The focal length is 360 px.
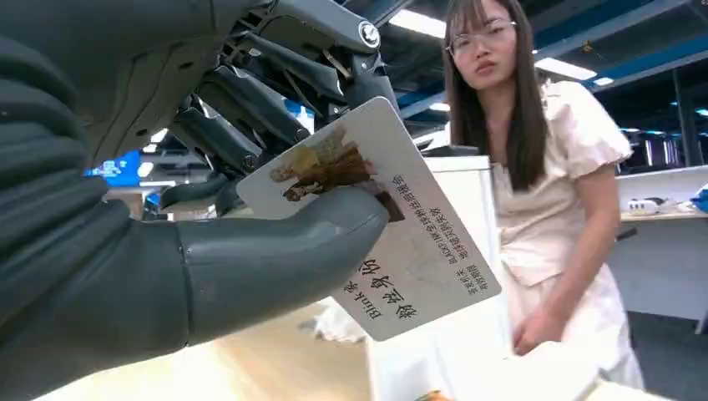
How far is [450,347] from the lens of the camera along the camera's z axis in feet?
1.15

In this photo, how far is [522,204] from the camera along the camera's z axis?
66.7 centimetres

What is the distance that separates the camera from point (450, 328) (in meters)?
0.35

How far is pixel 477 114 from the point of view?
0.70m

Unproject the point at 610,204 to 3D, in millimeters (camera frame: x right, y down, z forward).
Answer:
(425, 3, 600)

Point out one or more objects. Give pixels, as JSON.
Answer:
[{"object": "card", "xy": [393, 226]}]

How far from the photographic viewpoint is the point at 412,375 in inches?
13.11

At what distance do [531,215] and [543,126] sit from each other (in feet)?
0.54

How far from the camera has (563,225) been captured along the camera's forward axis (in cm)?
66.1

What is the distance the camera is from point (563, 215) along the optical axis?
26.09 inches

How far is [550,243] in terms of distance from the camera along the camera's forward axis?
0.66 metres

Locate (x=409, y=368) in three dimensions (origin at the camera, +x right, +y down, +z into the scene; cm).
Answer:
(4.6, 15.5, 33.2)
